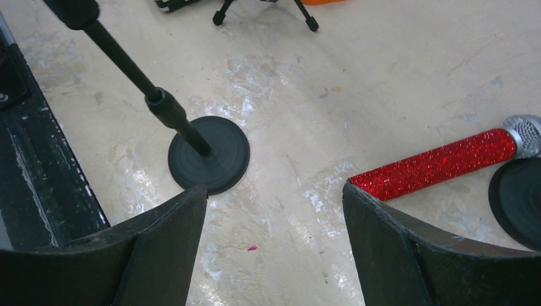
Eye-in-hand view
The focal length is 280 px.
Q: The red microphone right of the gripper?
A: yep
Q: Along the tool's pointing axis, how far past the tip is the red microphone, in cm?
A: 13.5
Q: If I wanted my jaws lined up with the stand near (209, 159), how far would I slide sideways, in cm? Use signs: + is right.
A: -8.4
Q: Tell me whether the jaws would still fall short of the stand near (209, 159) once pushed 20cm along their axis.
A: nope
